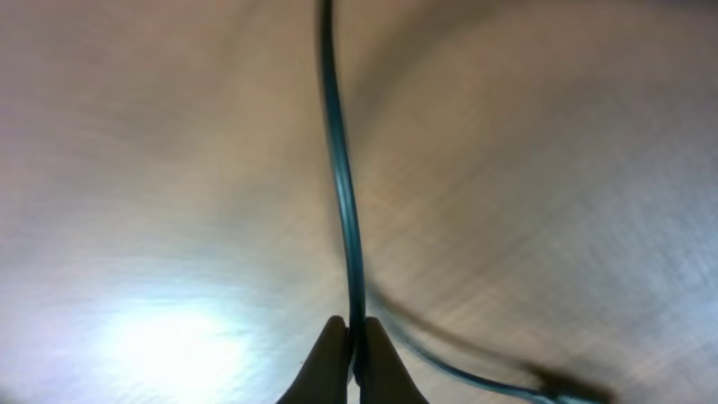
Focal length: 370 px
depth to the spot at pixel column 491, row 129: 13 cm
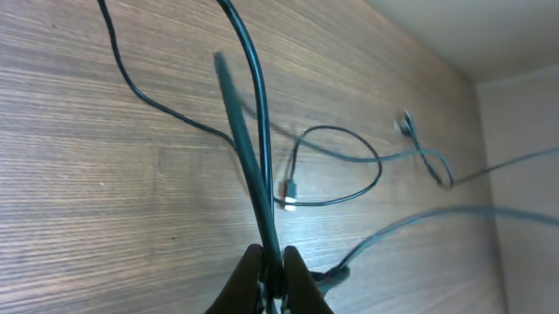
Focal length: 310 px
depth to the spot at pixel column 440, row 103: 68 cm
